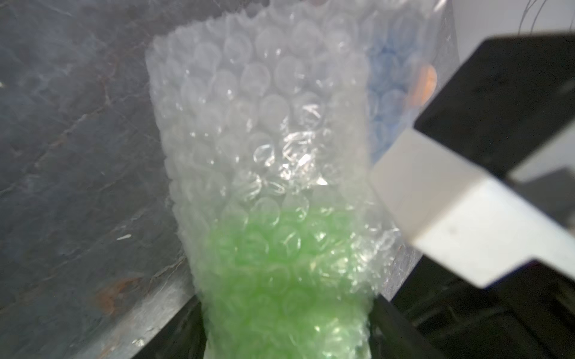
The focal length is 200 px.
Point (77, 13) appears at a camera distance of 0.09 m.
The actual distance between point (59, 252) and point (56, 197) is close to 0.02 m.
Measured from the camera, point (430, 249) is 0.06 m away.
